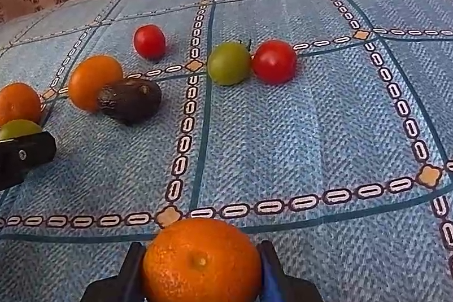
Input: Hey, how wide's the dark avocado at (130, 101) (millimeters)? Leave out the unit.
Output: 38
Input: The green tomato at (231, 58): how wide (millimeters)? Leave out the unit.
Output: 27
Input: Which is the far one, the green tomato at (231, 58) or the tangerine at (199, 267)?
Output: green tomato
